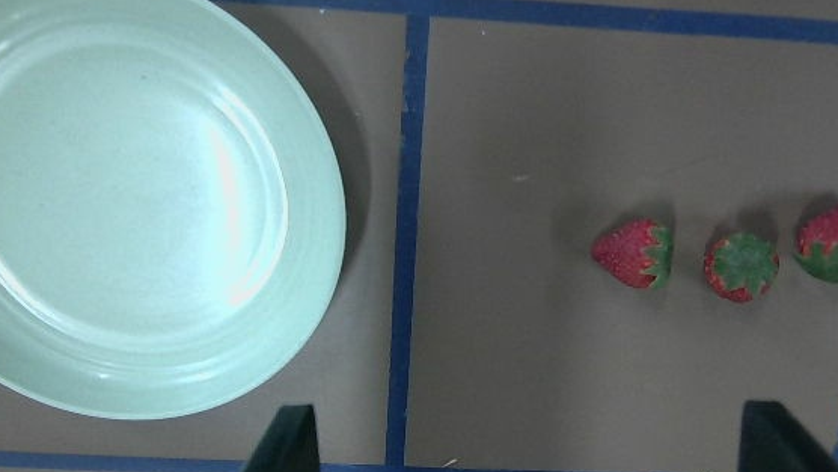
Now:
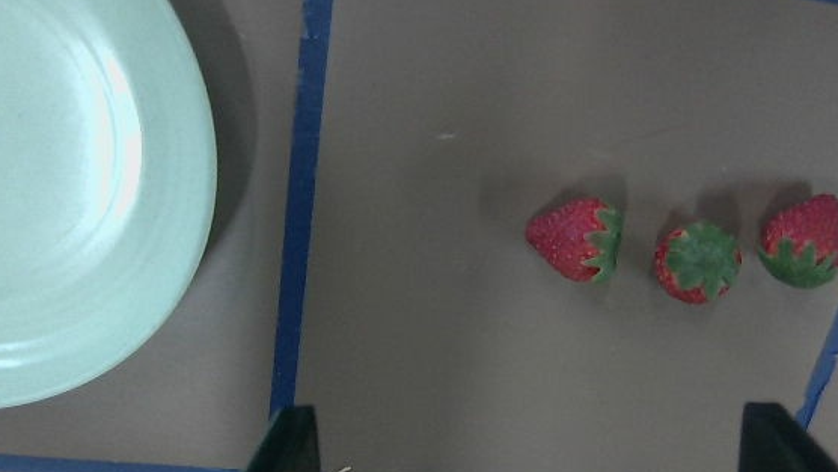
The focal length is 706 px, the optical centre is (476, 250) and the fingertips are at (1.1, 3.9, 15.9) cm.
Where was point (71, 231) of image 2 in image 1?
[232, 274]
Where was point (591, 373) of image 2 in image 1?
[657, 368]
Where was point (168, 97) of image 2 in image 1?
[303, 163]
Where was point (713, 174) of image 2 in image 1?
[749, 191]
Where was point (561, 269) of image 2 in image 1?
[623, 279]
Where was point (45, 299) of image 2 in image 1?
[213, 328]
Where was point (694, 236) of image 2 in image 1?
[735, 244]
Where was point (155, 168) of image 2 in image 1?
[295, 220]
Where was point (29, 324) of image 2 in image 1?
[200, 349]
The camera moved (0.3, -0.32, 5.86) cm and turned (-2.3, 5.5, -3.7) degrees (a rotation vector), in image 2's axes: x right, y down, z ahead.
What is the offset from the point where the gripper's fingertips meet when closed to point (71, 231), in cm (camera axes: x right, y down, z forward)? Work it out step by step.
In image 1: (232, 274)
Lens distortion: small
Without the rotation = (232, 274) rotated by (2.3, -5.5, 3.7) degrees = (153, 227)
Disparity in x = 153 − 71 = 82 px
Pixels from centre = 153 − 476 = -323 px
Depth = (focal length × move right − pixels from centre × move ahead) / disparity = (706 × 0.3 − (-323) × 5.86) / 82 = (211.8 − (-1892.78)) / 82 = 2104.58 / 82 = 25.7 cm
Right of the camera = (x − centre x) × depth / focal length = (71 − 476) × 25.7 / 706 = -14.7 cm
Down from the camera = (y − centre y) × depth / focal length = (231 − 250) × 25.7 / 706 = -0.7 cm
From the fingertips = (right, down, depth) − fingertips = (-14.7, -0.7, 25.7) − (1.1, 3.9, 15.9) = (-15.8, -4.6, 9.8) cm
Is that point where the fingertips would close? no
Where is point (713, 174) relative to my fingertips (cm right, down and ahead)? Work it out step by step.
In image 1: (749, 191)
Lens distortion: small
Without the rotation = (749, 191) rotated by (2.3, -5.5, 3.7) degrees = (679, 180)
Disparity in x = 679 − 713 = -34 px
Pixels from centre = 679 − 476 = 203 px
Depth = (focal length × move right − pixels from centre × move ahead) / disparity = (706 × 0.3 − 203 × 5.86) / (-34) = (211.8 − 1189.58) / (-34) = -977.78 / (-34) = 28.8 cm
Right of the camera = (x − centre x) × depth / focal length = (713 − 476) × 28.8 / 706 = 9.7 cm
Down from the camera = (y − centre y) × depth / focal length = (174 − 250) × 28.8 / 706 = -3.1 cm
From the fingertips = (right, down, depth) − fingertips = (9.7, -3.1, 28.8) − (1.1, 3.9, 15.9) = (8.6, -7.0, 12.9) cm
Is that point where the fingertips would close? no
